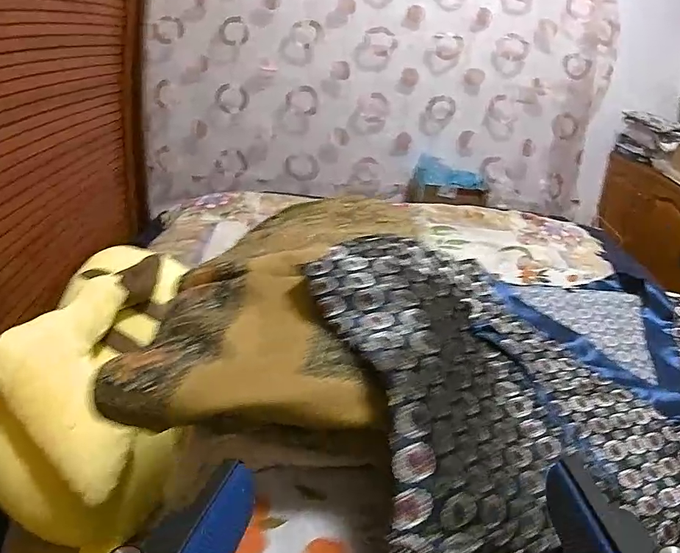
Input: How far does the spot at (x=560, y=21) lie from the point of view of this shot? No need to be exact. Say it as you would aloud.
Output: Six feet
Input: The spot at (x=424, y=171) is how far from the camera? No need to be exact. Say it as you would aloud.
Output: Seven feet
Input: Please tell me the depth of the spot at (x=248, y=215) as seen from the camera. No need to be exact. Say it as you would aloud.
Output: Four feet
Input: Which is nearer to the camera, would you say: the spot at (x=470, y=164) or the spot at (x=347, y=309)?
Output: The spot at (x=347, y=309)
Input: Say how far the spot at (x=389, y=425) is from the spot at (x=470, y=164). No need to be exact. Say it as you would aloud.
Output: Seven feet
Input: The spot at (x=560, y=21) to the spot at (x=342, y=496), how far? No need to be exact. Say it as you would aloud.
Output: Seven feet
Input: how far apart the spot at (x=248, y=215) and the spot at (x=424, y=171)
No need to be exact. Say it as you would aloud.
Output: Three feet
